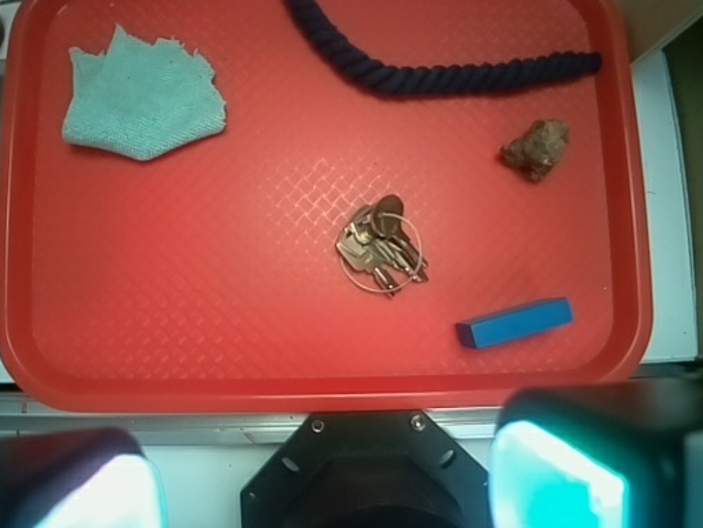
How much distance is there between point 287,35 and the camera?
30.7 centimetres

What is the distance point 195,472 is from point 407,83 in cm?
28.0

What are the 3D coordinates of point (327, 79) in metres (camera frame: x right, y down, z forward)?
(-0.016, -0.122, 0.305)

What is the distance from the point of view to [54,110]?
291 mm

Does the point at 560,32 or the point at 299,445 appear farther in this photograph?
the point at 560,32

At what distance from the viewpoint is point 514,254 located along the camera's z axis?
29.8cm

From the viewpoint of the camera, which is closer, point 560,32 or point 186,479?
point 186,479

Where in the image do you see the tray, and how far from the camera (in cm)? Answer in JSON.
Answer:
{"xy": [189, 332], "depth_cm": 27.9}

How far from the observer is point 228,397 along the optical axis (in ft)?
0.881

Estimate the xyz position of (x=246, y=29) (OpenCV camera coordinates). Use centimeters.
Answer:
(-7.0, -15.7, 30.6)

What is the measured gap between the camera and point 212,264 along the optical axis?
28.5cm

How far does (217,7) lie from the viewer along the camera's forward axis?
0.307 m

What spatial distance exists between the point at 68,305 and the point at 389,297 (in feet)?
0.673

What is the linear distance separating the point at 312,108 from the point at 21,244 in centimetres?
20.7

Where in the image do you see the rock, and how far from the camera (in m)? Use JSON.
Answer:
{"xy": [538, 149], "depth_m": 0.281}

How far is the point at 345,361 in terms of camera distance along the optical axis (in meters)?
0.283

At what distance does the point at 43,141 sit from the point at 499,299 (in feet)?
1.040

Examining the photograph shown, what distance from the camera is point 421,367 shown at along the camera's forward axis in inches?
11.23
